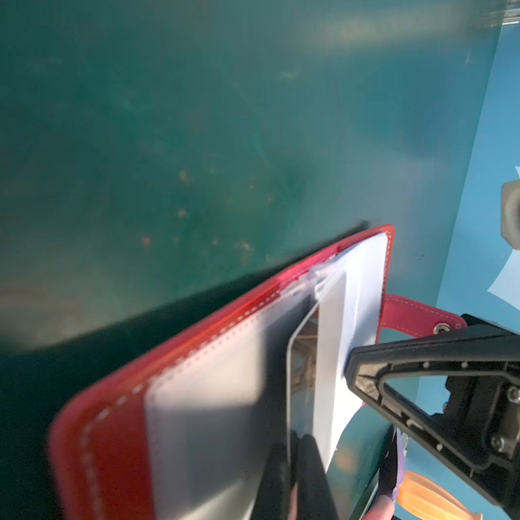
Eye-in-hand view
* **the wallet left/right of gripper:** left
